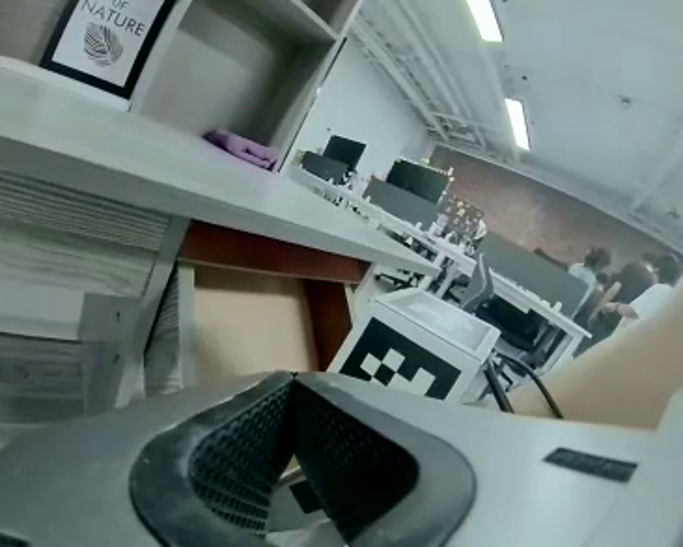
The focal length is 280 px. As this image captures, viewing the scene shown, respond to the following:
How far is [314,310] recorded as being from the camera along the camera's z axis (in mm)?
330

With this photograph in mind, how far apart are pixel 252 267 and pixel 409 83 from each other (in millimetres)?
4597

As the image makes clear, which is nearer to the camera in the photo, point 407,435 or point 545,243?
point 407,435

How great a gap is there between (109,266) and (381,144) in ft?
16.213

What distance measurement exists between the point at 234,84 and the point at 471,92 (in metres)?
4.105

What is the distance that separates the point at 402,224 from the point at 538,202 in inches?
133.90

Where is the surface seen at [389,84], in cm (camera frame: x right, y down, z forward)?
(85.0, -293.5, 387.3)

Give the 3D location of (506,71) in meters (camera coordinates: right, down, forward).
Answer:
(1.991, -2.190, 2.565)

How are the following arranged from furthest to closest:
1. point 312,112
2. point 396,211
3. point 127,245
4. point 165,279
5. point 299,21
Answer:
point 312,112, point 396,211, point 299,21, point 165,279, point 127,245

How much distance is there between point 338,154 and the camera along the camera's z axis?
10.410ft

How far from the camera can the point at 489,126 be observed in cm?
386.9

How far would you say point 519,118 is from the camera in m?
2.832

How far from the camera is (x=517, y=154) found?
4227 mm

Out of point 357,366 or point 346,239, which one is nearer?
point 357,366

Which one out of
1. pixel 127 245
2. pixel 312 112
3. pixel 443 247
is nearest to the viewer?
pixel 127 245

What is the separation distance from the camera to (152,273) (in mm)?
143

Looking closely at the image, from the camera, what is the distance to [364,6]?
2.418m

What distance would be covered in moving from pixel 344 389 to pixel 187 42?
21.80 inches

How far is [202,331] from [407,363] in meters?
0.164

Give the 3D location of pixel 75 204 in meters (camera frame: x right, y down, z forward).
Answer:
(-0.123, -0.028, 0.093)

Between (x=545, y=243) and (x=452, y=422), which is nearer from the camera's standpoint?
(x=452, y=422)

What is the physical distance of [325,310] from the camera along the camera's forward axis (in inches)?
12.59

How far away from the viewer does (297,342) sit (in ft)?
0.983
